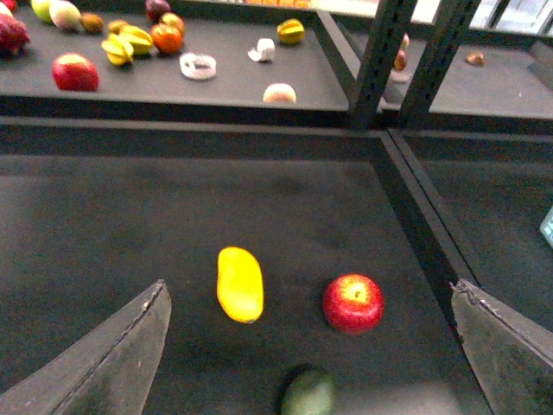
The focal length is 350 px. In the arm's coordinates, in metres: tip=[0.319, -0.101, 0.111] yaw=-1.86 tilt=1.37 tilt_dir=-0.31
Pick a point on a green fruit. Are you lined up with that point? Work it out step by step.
Green fruit: pixel (308, 393)
Going straight down, the gripper lands: below the image
Gap right in the image ≈ 0.058 m
Gap up in the image ≈ 0.090 m
Image right, in the arm's axes = (cos(yaw), sin(yaw)) = (cos(-1.86), sin(-1.86)) = (-0.285, -0.958)
Image up, in the arm's axes = (-sin(yaw), cos(yaw)) = (0.958, -0.285)
Move = gap right × image right + gap up × image up = 0.058 × (-0.285, -0.958) + 0.090 × (0.958, -0.285) = (0.070, -0.081) m
Target = tip + move = (0.319, -0.101) + (0.070, -0.081) = (0.389, -0.182) m
Length of the move = √(0.070² + (-0.081)²) = 0.107 m
Lined up (within 0.02 m)? 0.107 ≥ 0.02, so no
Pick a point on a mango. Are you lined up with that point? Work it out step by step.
Mango: pixel (240, 284)
Going straight down, the gripper lands: below the image
Gap right in the image ≈ -0.028 m
Gap up in the image ≈ 0.218 m
Image right, in the arm's axes = (cos(yaw), sin(yaw)) = (cos(-1.86), sin(-1.86)) = (-0.285, -0.958)
Image up, in the arm's axes = (-sin(yaw), cos(yaw)) = (0.958, -0.285)
Move = gap right × image right + gap up × image up = -0.028 × (-0.285, -0.958) + 0.218 × (0.958, -0.285) = (0.217, -0.035) m
Target = tip + move = (0.319, -0.101) + (0.217, -0.035) = (0.536, -0.136) m
Length of the move = √(0.217² + (-0.035)²) = 0.220 m
Lined up (within 0.02 m)? 0.220 ≥ 0.02, so no
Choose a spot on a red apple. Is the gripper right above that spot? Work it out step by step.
Red apple: pixel (353, 303)
Going straight down, the gripper lands: below the image
Gap right in the image ≈ 0.119 m
Gap up in the image ≈ 0.195 m
Image right, in the arm's axes = (cos(yaw), sin(yaw)) = (cos(-1.86), sin(-1.86)) = (-0.285, -0.958)
Image up, in the arm's axes = (-sin(yaw), cos(yaw)) = (0.958, -0.285)
Move = gap right × image right + gap up × image up = 0.119 × (-0.285, -0.958) + 0.195 × (0.958, -0.285) = (0.153, -0.170) m
Target = tip + move = (0.319, -0.101) + (0.153, -0.170) = (0.472, -0.271) m
Length of the move = √(0.153² + (-0.170)²) = 0.229 m
Lined up (within 0.02 m)? 0.229 ≥ 0.02, so no
